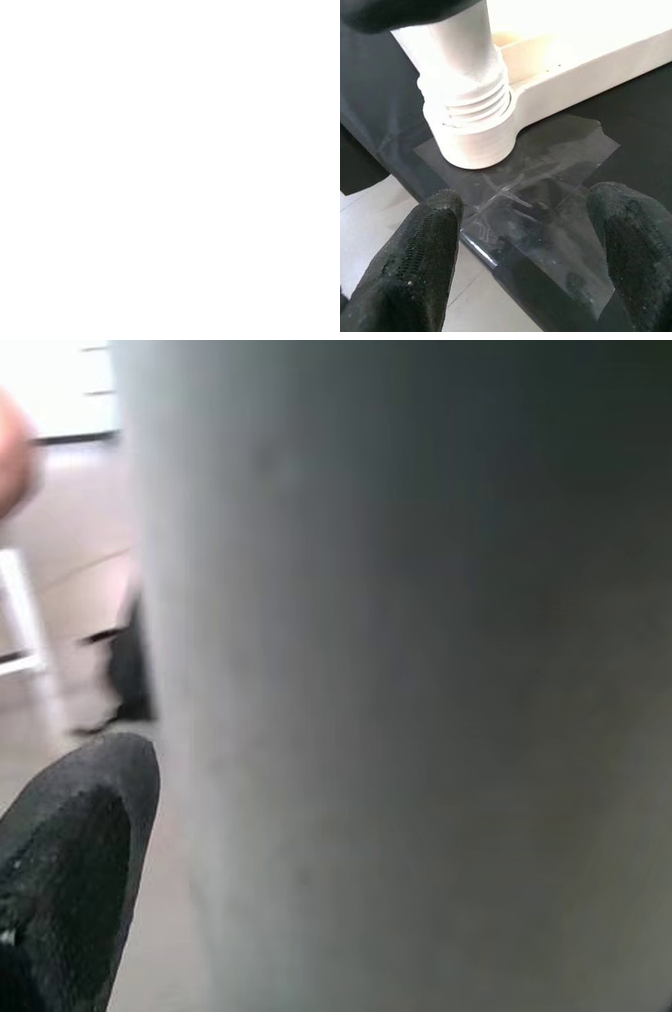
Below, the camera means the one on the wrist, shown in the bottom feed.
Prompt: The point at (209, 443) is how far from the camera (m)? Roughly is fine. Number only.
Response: 0.04

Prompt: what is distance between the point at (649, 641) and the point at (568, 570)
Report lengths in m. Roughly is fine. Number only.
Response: 0.01

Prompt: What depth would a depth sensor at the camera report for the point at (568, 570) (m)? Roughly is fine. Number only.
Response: 0.05

